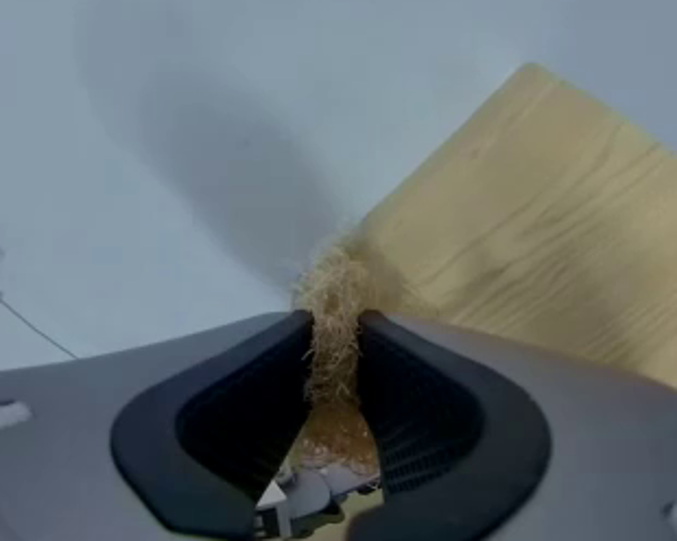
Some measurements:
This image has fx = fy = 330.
depth margin the spot at (171, 321) over the spot at (376, 197) = 35.8 cm.
the spot at (396, 59) depth value = 38.4 cm.
the spot at (226, 293) camera depth = 81.4 cm.
measured depth of the spot at (167, 75) = 40.7 cm.
